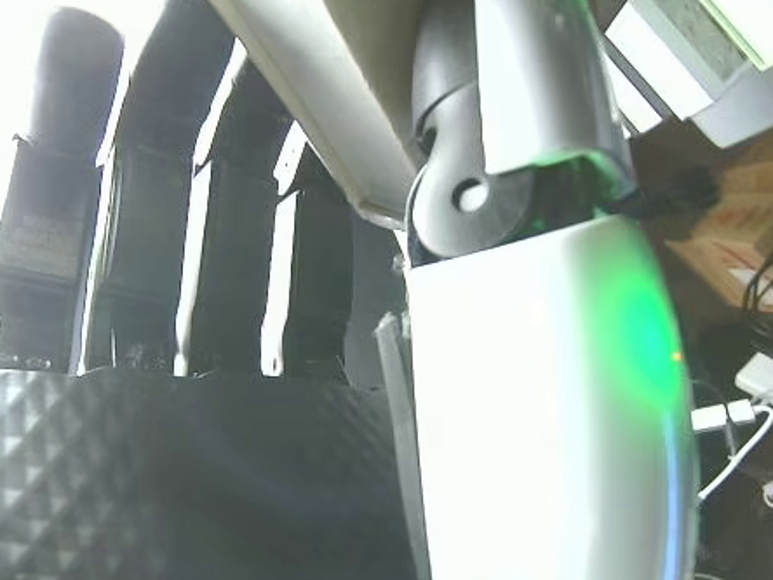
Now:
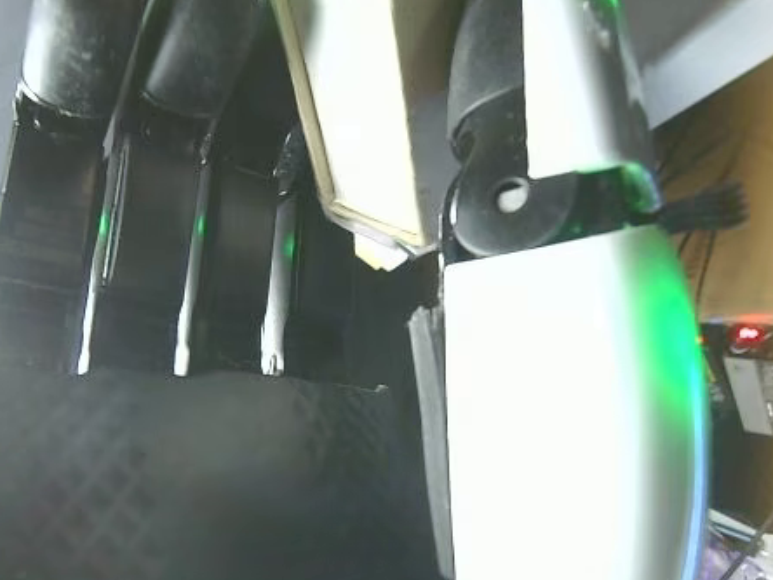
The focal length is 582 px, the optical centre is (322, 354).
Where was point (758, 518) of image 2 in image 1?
out of view
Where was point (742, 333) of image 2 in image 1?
out of view
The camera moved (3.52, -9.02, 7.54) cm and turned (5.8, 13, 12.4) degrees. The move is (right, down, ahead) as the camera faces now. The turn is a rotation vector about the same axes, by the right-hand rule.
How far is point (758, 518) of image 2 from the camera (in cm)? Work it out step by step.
Same point in image 1: out of view, so can't triangulate
Depth ≈ 84.5 cm
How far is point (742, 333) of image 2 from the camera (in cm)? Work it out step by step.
Same point in image 1: out of view, so can't triangulate
Depth ≈ 69.1 cm
